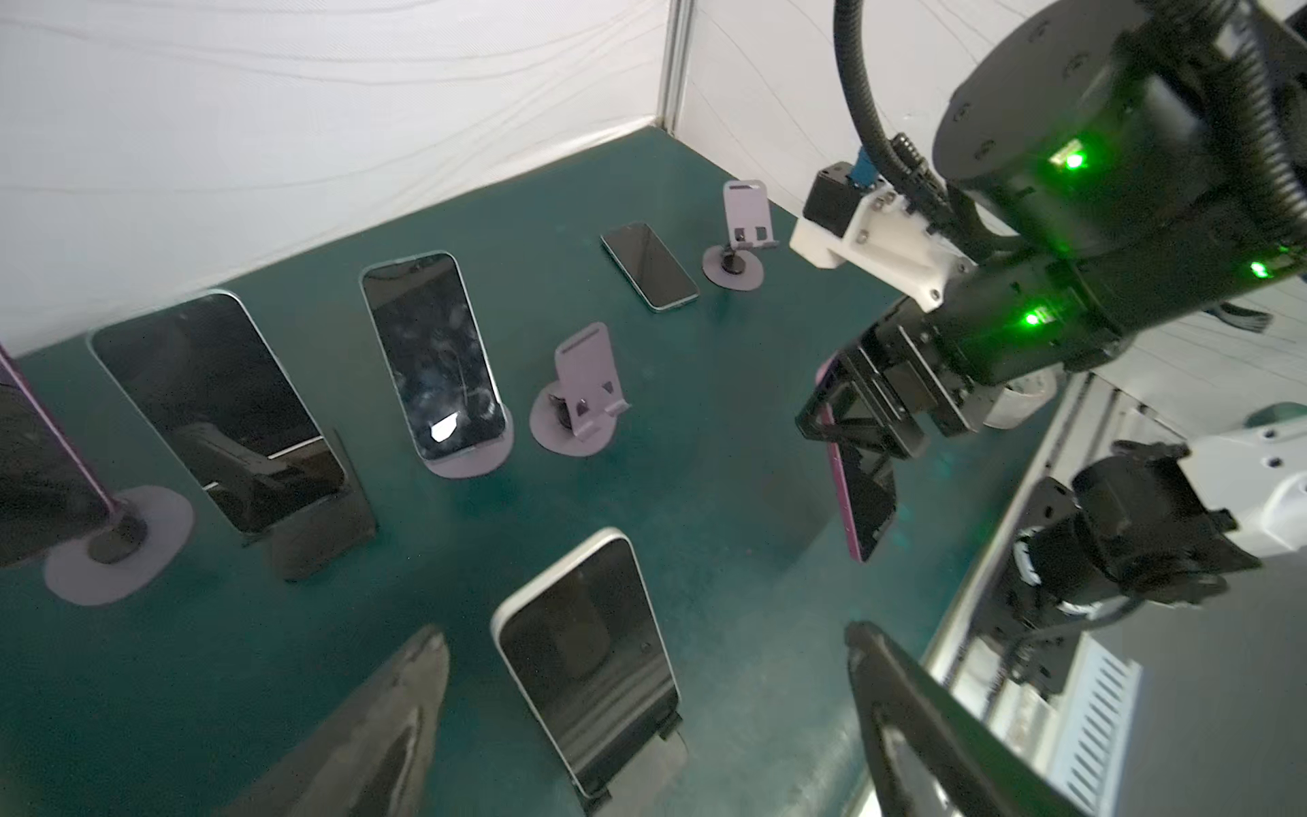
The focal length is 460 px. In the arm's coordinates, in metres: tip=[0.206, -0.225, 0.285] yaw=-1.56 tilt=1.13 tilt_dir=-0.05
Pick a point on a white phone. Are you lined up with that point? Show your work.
White phone: pixel (587, 658)
Where the gripper would land, going straight down: (600, 727)
Gap right in the image ≈ -0.010 m
Gap up in the image ≈ 0.024 m
Image right, in the arm's axes = (cos(yaw), sin(yaw)) = (cos(-1.56), sin(-1.56)) = (0.011, -1.000)
Image up, in the arm's axes = (-sin(yaw), cos(yaw)) = (1.000, 0.011)
Move = gap right × image right + gap up × image up = -0.010 × (0.011, -1.000) + 0.024 × (1.000, 0.011) = (0.024, 0.010) m
Target = tip + move = (0.206, -0.225) + (0.024, 0.010) = (0.230, -0.215) m
Distance to move = √(0.024² + 0.010²) = 0.026 m
Lined up (within 0.02 m)? 0.026 ≥ 0.02, so no
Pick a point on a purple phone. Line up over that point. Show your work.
Purple phone: pixel (866, 495)
Where the gripper would land, going straight down: (600, 727)
Gap right in the image ≈ 0.180 m
Gap up in the image ≈ 0.124 m
Image right, in the arm's axes = (cos(yaw), sin(yaw)) = (cos(-1.56), sin(-1.56)) = (0.011, -1.000)
Image up, in the arm's axes = (-sin(yaw), cos(yaw)) = (1.000, 0.011)
Move = gap right × image right + gap up × image up = 0.180 × (0.011, -1.000) + 0.124 × (1.000, 0.011) = (0.126, -0.179) m
Target = tip + move = (0.206, -0.225) + (0.126, -0.179) = (0.332, -0.404) m
Distance to move = √(0.126² + (-0.179)²) = 0.219 m
Lined up already (within 0.02 m)? 0.219 ≥ 0.02, so no
